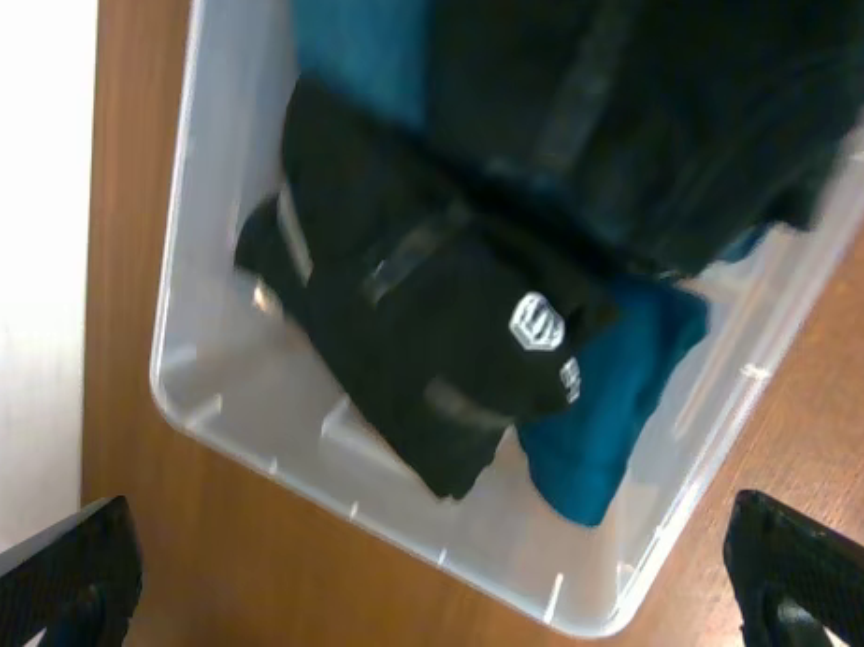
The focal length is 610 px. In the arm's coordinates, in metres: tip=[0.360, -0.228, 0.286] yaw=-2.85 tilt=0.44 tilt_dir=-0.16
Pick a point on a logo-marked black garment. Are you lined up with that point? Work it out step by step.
Logo-marked black garment: at (446, 311)
Where the gripper would land: (609, 280)
Gap right in the picture ~ -0.064 m
Gap up in the picture ~ -0.012 m
Picture right, in the arm's axes = (cos(yaw), sin(yaw)) = (cos(-2.85), sin(-2.85)) = (-0.958, -0.287)
Picture up, in the arm's axes = (-sin(yaw), cos(yaw)) = (0.287, -0.958)
Move = gap right * picture right + gap up * picture up = -0.064 * (-0.958, -0.287) + (-0.012) * (0.287, -0.958) = (0.058, 0.030) m
Goal = tip + move = (0.360, -0.228) + (0.058, 0.030) = (0.418, -0.198) m
Distance to move = sqrt(0.058**2 + 0.030**2) = 0.065 m
Lined up (within 0.02 m)? 0.065 >= 0.02, so no
